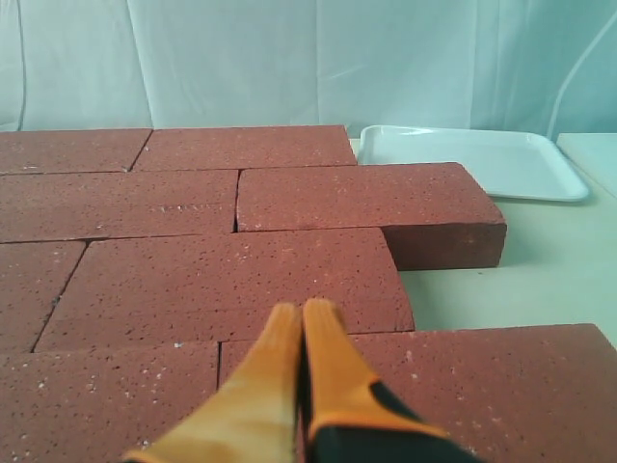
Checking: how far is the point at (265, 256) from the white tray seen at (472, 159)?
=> Around 14.9 inches.
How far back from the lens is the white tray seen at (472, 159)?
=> Around 24.9 inches.
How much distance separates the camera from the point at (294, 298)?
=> Around 12.9 inches.
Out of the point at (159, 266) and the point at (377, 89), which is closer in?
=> The point at (159, 266).
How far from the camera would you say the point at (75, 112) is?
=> Around 26.9 inches.
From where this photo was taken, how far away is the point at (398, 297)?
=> Around 12.9 inches.
